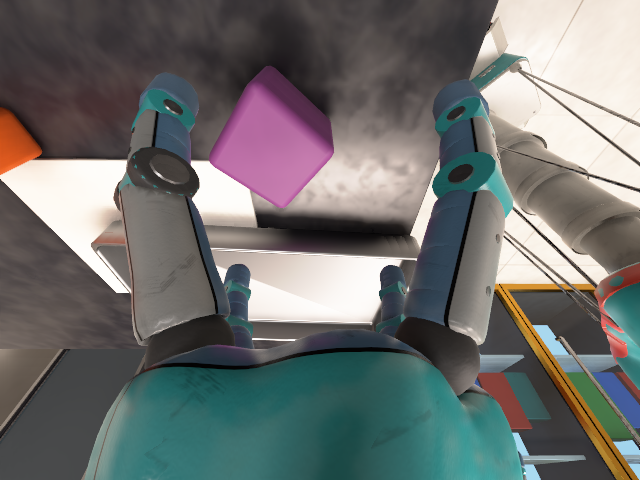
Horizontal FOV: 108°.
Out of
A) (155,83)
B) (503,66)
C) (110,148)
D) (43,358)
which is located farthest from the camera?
(43,358)

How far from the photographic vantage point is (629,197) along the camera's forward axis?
4.745 feet

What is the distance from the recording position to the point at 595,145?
1.223 meters

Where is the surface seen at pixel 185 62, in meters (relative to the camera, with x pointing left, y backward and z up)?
(0.122, -0.213, 0.160)

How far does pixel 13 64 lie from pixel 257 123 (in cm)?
24.6

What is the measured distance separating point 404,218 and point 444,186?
291 mm

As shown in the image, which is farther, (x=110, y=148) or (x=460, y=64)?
(x=110, y=148)

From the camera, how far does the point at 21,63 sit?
21.2 cm

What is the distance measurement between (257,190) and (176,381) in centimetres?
19.4

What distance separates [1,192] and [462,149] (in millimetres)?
512

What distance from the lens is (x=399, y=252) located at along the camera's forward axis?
32.6 centimetres

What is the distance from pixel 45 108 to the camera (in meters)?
0.237

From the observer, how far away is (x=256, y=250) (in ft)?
1.020

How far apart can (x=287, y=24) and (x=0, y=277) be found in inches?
25.48

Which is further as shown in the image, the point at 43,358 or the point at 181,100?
the point at 43,358

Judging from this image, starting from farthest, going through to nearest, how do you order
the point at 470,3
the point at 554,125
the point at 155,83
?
1. the point at 554,125
2. the point at 470,3
3. the point at 155,83

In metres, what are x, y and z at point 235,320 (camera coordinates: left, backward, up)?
(0.042, -0.116, -0.040)

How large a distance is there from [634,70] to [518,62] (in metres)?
0.719

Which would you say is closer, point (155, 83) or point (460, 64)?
point (155, 83)

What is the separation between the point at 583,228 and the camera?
19.16 inches

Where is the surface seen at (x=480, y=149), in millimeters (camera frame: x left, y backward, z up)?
(-41, -61, 23)

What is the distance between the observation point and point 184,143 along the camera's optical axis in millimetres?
69

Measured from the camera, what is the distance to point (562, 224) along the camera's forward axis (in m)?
0.531
